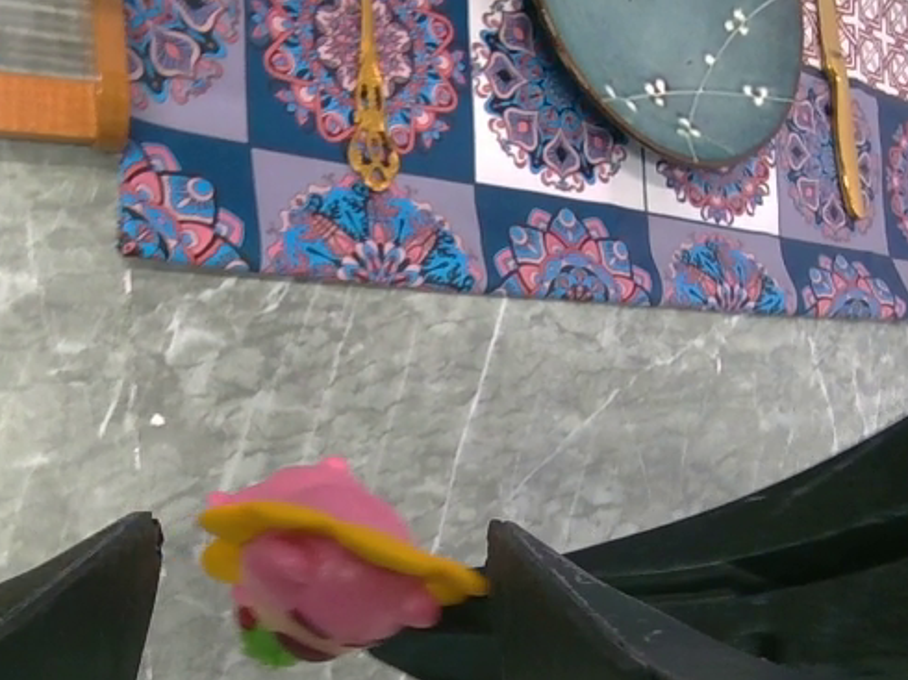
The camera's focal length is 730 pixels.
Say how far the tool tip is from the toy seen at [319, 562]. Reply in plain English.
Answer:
Straight-line range from the fingertips to the toy seen at [319, 562]: 1.9 centimetres.
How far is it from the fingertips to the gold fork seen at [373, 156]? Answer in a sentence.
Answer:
The separation between the fingertips and the gold fork seen at [373, 156] measures 23.8 centimetres.
